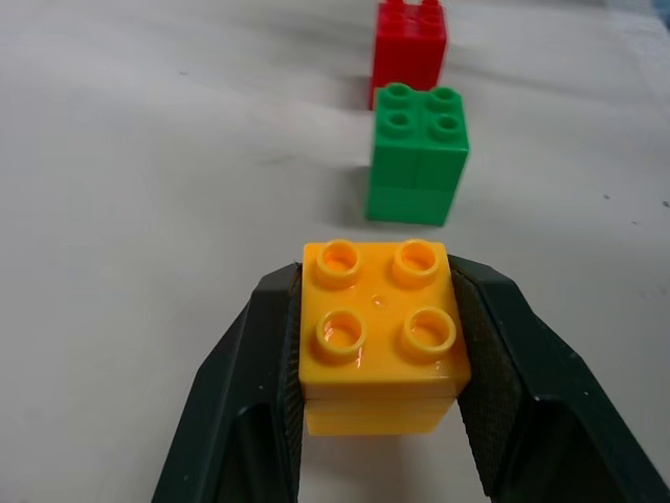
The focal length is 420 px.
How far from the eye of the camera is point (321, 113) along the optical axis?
200 millimetres

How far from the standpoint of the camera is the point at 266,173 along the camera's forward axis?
17.5 cm

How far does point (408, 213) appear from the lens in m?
0.154

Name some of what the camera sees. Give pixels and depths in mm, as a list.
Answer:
- yellow cube (382, 335): 80 mm

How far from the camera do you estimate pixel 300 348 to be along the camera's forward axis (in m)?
0.078

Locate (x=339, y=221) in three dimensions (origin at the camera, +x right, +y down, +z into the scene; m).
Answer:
(0.001, -0.012, 0.161)

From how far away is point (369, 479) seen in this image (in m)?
0.096

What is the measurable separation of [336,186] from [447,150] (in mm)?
53

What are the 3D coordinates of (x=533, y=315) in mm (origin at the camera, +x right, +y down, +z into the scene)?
(33, 11, 69)

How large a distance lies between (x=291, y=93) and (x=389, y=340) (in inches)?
6.51

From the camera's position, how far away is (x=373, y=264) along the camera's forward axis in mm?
90

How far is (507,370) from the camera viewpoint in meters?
0.062

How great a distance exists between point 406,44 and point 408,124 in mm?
60

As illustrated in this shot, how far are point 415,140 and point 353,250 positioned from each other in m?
0.062

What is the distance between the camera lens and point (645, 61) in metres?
0.232

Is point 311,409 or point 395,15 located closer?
point 311,409

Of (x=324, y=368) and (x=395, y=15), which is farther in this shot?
(x=395, y=15)

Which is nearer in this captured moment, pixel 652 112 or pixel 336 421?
pixel 336 421
